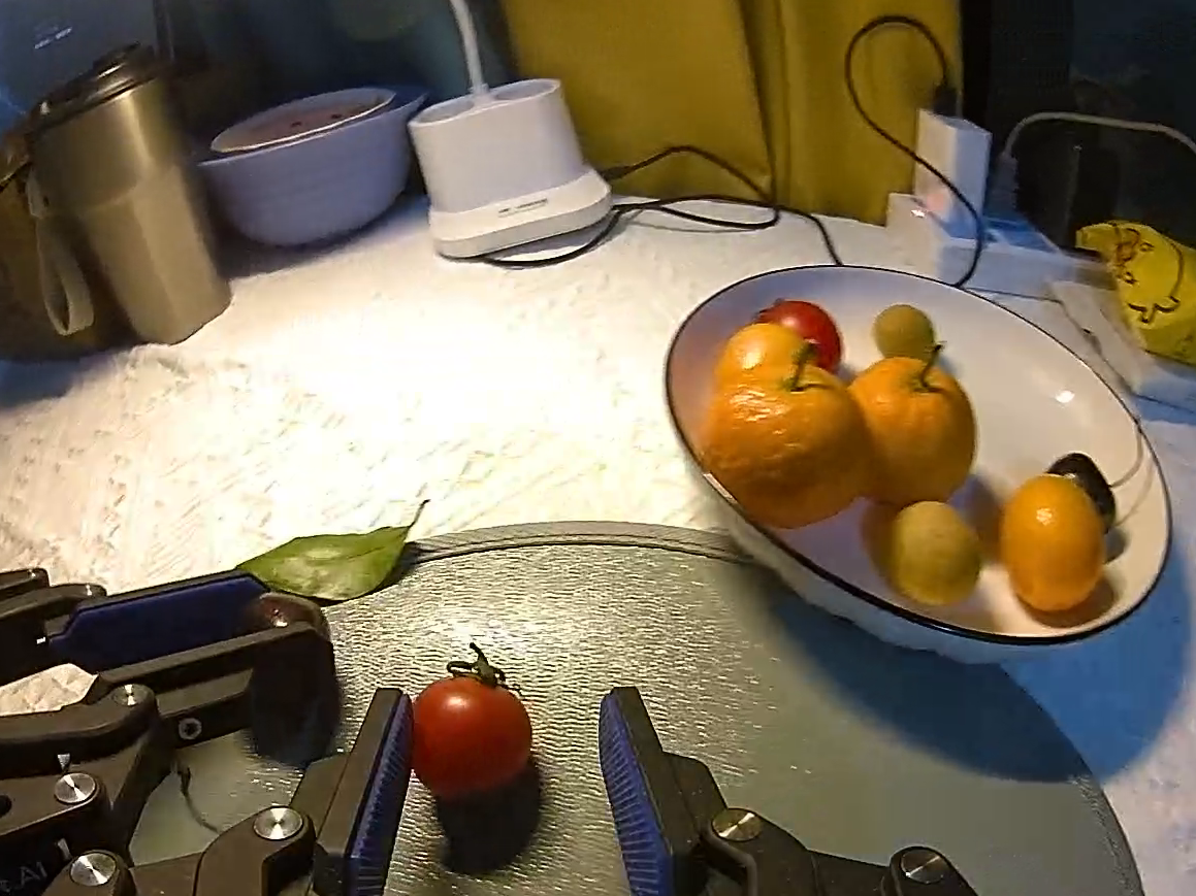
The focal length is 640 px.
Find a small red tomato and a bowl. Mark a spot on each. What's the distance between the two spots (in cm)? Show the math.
Small red tomato: at (471, 727), depth ≈ 12.1 cm
Bowl: at (304, 173), depth ≈ 29.7 cm
Gap in the image plane ≈ 26.1 cm
Depth gap = 29.7 - 12.1 = 17.6 cm
Straight-line distance = sqrt(gap in the image plane^2 + depth gap^2) = sqrt(26.1^2 + 17.6^2) = 31.5 cm
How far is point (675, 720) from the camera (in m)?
0.14
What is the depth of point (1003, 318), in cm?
18.3
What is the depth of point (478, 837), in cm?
13.0
